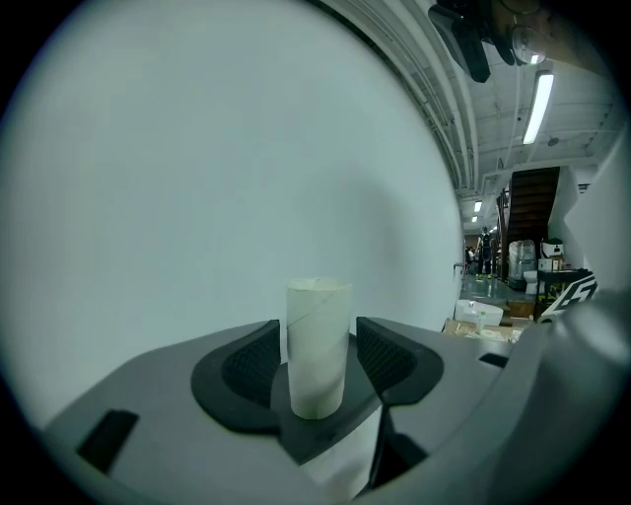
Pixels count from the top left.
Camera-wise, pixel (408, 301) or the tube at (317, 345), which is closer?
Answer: tube at (317, 345)
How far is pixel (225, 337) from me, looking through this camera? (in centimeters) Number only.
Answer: 5.7
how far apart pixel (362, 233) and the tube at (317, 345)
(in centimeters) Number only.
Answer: 18.1
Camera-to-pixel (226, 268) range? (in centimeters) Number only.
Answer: 11.3
